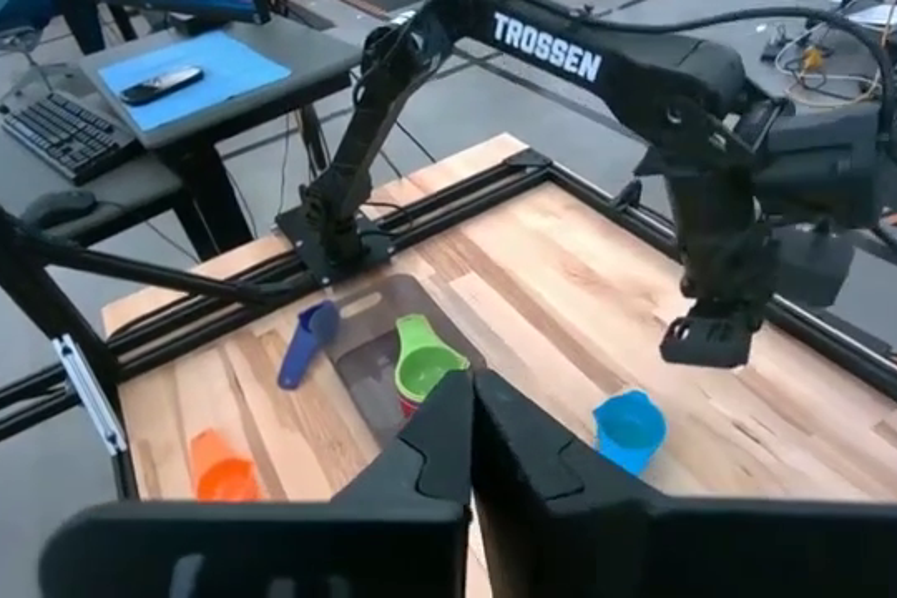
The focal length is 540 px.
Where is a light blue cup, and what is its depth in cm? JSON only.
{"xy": [630, 421], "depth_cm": 53.7}
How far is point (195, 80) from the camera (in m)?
1.043
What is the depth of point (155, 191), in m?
0.945
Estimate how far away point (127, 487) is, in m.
0.605
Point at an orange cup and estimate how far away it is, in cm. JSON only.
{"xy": [223, 472], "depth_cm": 57.7}
